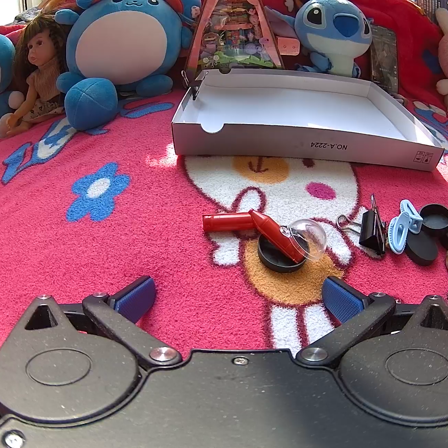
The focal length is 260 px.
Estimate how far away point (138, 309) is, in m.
0.12
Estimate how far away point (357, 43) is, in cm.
33.9
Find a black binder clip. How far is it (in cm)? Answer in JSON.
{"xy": [373, 231], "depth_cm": 16.6}
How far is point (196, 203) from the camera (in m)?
0.20
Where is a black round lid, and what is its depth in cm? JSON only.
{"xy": [420, 247], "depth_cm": 16.6}
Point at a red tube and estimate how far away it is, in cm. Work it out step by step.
Pixel: (265, 224)
Opposite edges: (250, 210), (302, 260)
Apparent size = sqrt((302 - 250)^2 + (260 - 210)^2) = 72 px
Actual size: about 4.7 cm
Distance = focal length * actual size / apparent size = 260 * 4.7 / 72 = 17.0 cm
